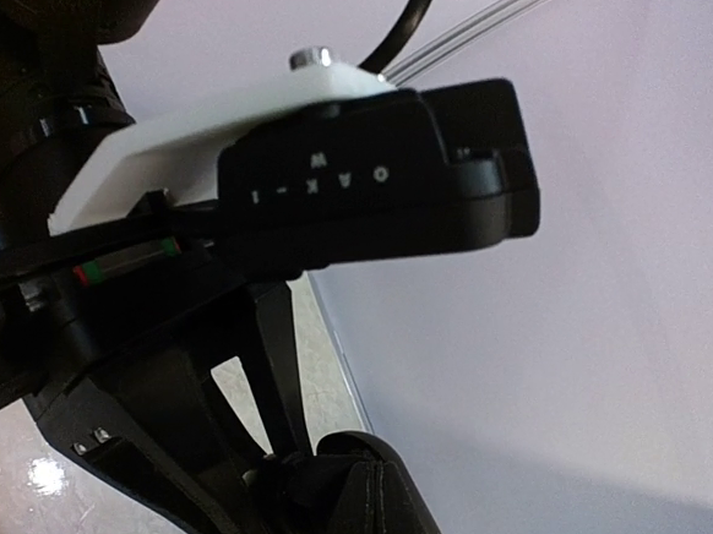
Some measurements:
Is the spot at pixel <350, 292> in front of the spot at pixel <301, 474>, as seen from the camera? Reply YES or NO.
NO

Is the spot at pixel <567, 371> nearer than 1.1m to the camera or not? Reply YES or NO.
YES

If you measured straight from the spot at pixel <656, 246> to the spot at pixel <554, 70> with a ruler, what would you get, in metres? Roughly is fine.
0.32m

I want to know how far the spot at pixel <554, 70> is from the camera. Answer in metres. Roughly is fine.
0.57m

